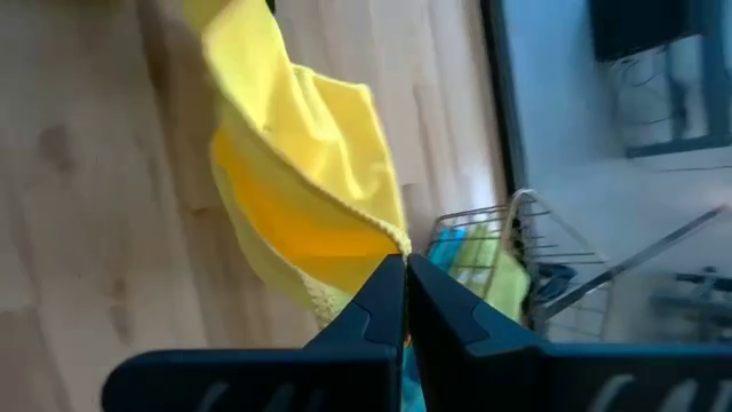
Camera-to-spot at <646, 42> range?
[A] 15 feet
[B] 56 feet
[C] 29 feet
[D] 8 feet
D

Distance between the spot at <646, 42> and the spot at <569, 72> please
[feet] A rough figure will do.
2 feet.

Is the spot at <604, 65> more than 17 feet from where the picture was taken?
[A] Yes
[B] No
B

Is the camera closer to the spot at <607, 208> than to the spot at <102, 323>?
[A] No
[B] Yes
A

